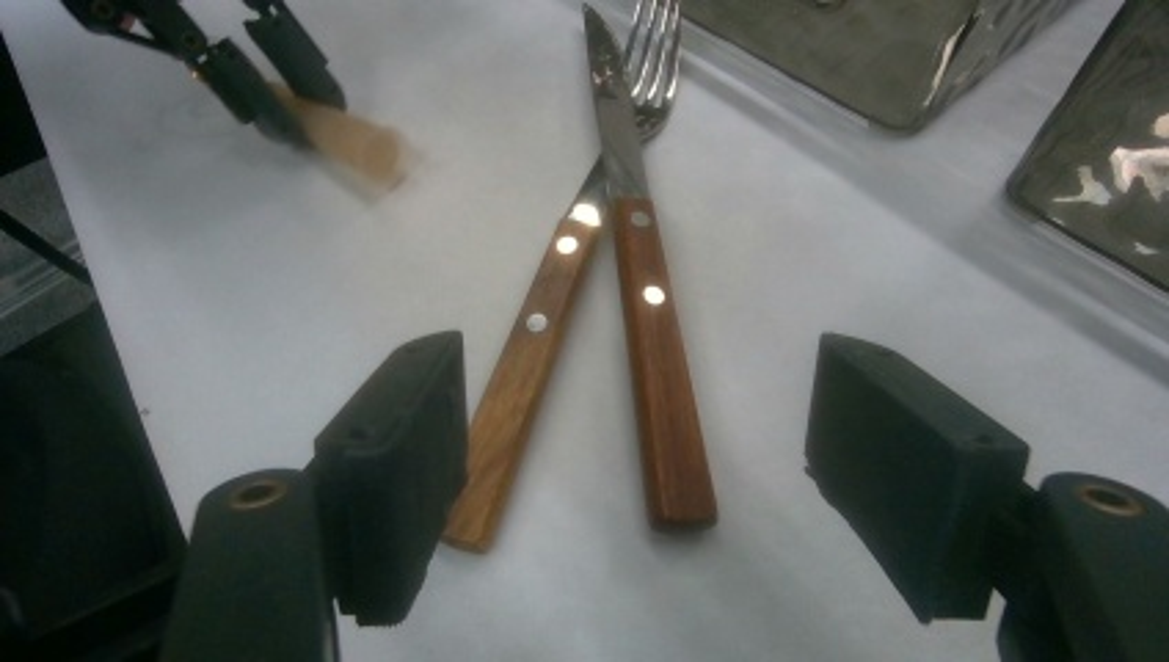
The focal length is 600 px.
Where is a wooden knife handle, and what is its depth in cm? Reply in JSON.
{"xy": [679, 486], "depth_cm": 13.9}
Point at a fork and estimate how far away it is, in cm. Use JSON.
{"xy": [514, 393], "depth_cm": 15.7}
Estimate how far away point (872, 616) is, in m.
0.131
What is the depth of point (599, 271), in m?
0.185
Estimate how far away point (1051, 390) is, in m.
0.150
